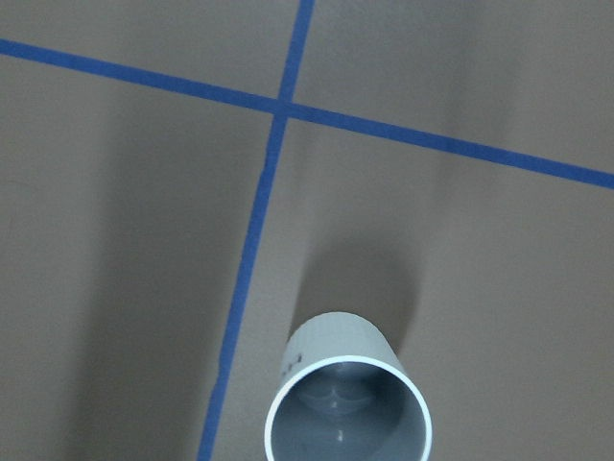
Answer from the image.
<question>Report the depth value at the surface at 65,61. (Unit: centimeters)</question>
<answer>The depth is 30.4 centimeters.</answer>
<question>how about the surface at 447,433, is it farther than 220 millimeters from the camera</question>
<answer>Yep</answer>
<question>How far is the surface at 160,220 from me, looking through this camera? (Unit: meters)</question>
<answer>Approximately 0.312 meters.</answer>
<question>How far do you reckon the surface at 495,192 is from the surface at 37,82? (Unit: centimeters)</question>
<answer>Best guess: 32.6 centimeters.</answer>
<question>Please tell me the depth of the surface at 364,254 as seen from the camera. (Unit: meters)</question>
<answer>Around 0.313 meters.</answer>
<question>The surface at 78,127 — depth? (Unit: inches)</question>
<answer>12.1 inches, roughly.</answer>
